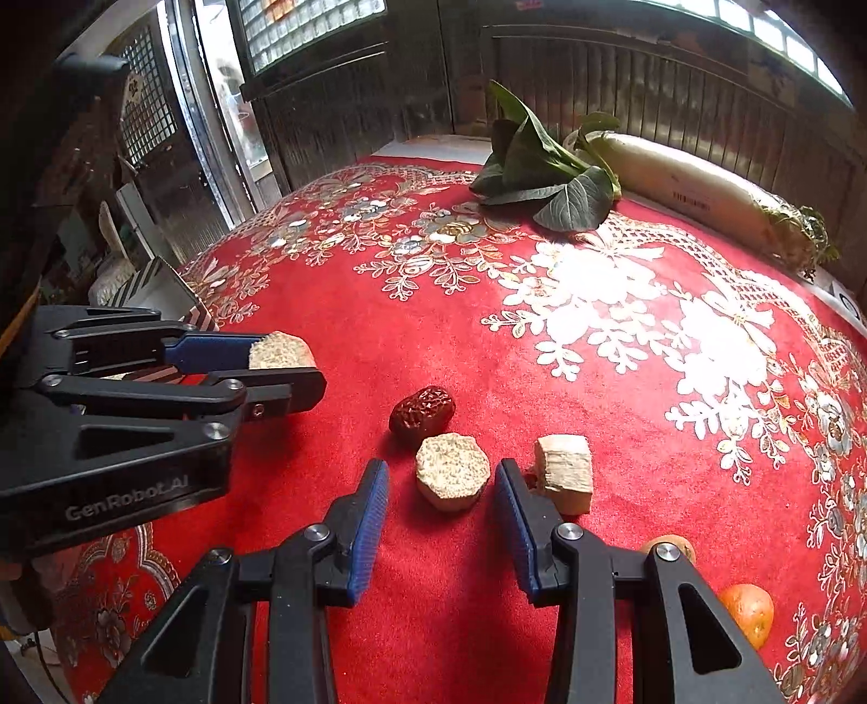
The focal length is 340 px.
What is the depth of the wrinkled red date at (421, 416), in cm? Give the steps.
Real size ~ 2.9 cm
Opposite edges: (392, 434), (452, 398)
Size in pixels = sqrt((452 - 392)**2 + (434 - 398)**2) = 70 px
Distance = focal length * real size / size in pixels = 340 * 2.9 / 70 = 14.1 cm
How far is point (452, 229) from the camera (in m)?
0.241
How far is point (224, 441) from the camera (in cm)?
6.7
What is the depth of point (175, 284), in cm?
24.8
